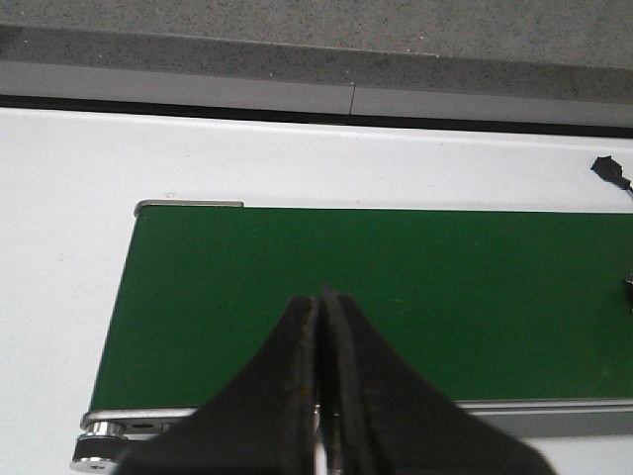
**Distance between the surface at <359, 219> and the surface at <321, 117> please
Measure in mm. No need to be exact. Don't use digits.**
two hundred fourteen millimetres

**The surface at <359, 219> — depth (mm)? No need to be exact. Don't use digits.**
three hundred seventy-one millimetres

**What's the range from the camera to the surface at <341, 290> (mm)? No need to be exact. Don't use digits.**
three hundred twenty-nine millimetres

